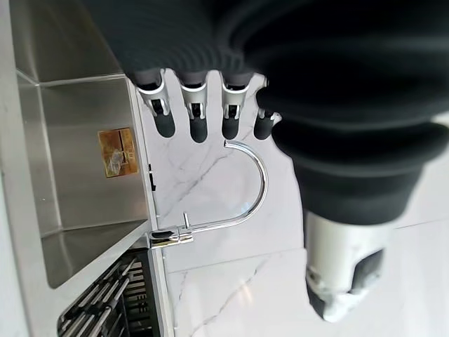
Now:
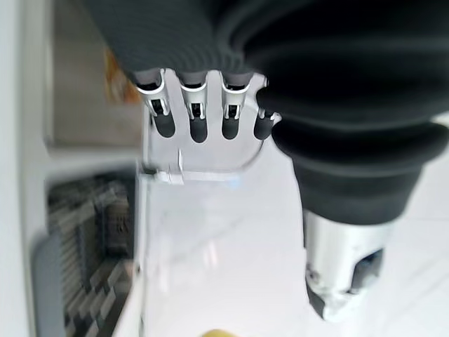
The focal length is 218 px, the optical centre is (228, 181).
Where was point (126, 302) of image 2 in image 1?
out of view
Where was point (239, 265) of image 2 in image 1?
[275, 310]
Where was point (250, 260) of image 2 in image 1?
[285, 301]
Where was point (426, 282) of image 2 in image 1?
out of view
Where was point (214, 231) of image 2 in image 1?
[239, 280]
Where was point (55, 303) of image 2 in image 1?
out of view
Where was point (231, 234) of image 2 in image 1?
[258, 279]
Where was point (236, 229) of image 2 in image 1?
[261, 272]
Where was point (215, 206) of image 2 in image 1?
[233, 253]
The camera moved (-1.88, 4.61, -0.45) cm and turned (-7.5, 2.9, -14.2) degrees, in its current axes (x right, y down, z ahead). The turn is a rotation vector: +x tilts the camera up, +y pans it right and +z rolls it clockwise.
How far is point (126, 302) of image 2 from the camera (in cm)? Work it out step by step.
Match in image 1: out of view, so can't triangulate
Depth by eye: about 47.3 cm
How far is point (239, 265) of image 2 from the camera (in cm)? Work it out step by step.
Match in image 1: (275, 310)
Lens distortion: small
With the camera's turn undone = (275, 310) rotated by (7.5, -2.9, 14.2) degrees = (234, 279)
Disparity in y = 279 - 265 = 14 px
Pixels from centre = 279 - 181 = 98 px
Depth = (focal length * move down - pixels from centre * move ahead) / disparity = (218 * 4.61 - 98 * (-0.45)) / 14 = (1004.98 - (-44.1)) / 14 = 1049.08 / 14 = 74.9 cm
